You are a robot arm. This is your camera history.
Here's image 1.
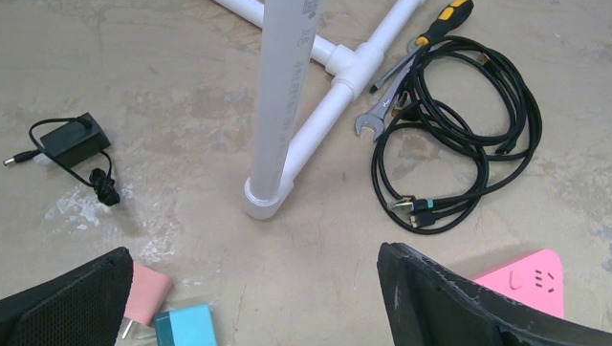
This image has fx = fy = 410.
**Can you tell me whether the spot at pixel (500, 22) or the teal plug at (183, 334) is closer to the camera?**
The teal plug at (183, 334).

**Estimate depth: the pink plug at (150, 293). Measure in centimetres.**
About 32.3 cm.

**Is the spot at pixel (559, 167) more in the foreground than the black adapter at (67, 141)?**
No.

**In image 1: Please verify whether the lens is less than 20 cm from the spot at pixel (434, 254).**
No.

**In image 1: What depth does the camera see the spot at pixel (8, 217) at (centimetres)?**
About 35.3 cm.

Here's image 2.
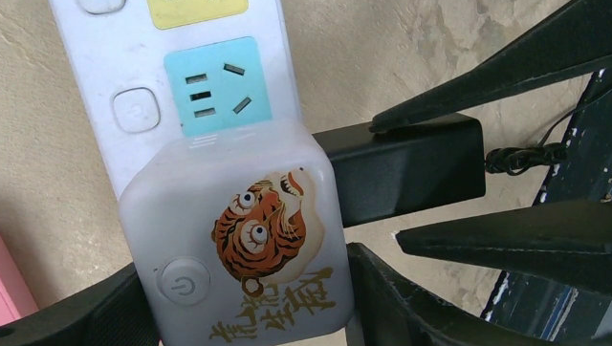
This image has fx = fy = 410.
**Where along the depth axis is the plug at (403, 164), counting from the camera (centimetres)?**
About 12.4 cm.

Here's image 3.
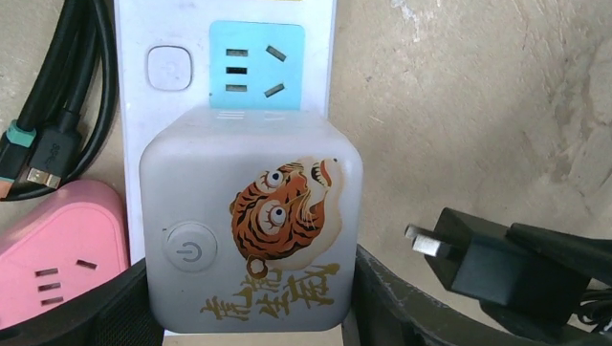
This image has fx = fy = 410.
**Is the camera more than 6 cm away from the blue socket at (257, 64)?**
Yes.

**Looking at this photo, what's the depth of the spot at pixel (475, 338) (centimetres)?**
About 7.1 cm.

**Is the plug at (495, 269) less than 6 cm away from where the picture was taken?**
No.

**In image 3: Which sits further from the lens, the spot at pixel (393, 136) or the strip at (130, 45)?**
The spot at pixel (393, 136).

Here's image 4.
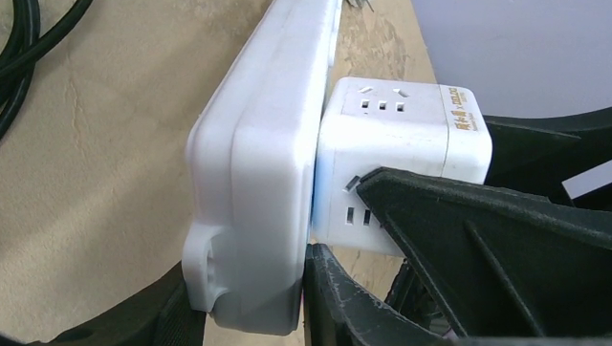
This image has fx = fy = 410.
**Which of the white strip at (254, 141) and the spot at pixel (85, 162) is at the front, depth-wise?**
The white strip at (254, 141).

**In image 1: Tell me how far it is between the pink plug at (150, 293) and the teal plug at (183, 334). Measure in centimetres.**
About 4.2 cm.

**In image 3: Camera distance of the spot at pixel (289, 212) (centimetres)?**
About 10.2 cm.

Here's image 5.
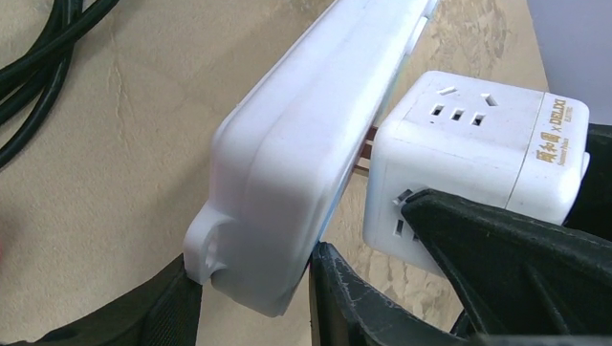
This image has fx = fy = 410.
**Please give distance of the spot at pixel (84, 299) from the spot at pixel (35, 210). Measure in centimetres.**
About 4.5 cm.

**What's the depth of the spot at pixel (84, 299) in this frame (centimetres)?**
About 17.5 cm.

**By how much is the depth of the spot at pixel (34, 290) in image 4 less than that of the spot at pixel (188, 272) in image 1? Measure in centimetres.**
18.0 cm.

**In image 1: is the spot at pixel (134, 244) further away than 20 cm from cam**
Yes.

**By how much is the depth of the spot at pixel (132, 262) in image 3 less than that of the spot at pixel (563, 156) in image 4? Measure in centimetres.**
2.8 cm.

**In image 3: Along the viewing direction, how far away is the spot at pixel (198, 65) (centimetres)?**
About 14.5 cm.

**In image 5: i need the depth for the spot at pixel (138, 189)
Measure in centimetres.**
About 19.3 cm.

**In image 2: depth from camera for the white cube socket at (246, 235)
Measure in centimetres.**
About 10.3 cm.

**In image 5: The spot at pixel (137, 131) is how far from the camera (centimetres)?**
About 19.4 cm.

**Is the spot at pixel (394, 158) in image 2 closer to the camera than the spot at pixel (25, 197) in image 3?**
Yes.

